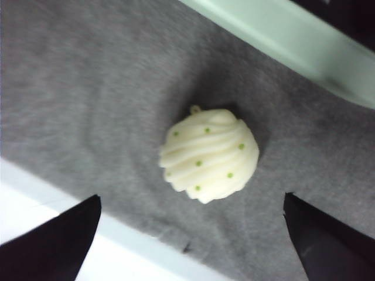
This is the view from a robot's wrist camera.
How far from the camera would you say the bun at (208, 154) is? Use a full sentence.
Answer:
The range from the camera to the bun at (208, 154) is 143 millimetres.
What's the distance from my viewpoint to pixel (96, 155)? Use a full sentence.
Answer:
Along the camera's viewing axis, pixel (96, 155) is 181 millimetres out.
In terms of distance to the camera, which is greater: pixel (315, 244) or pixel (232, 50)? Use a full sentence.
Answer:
As for pixel (315, 244) and pixel (232, 50), the farther away is pixel (232, 50).
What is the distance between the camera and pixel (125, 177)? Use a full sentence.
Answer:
Judging by eye, pixel (125, 177) is 183 millimetres from the camera.
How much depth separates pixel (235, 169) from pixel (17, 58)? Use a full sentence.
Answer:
In this image, pixel (17, 58) is behind pixel (235, 169) by roughly 23 millimetres.
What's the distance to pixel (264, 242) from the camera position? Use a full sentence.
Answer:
The distance from the camera to pixel (264, 242) comes out to 187 millimetres.
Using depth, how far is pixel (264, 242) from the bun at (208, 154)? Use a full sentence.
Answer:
The distance from pixel (264, 242) to the bun at (208, 154) is 88 millimetres.
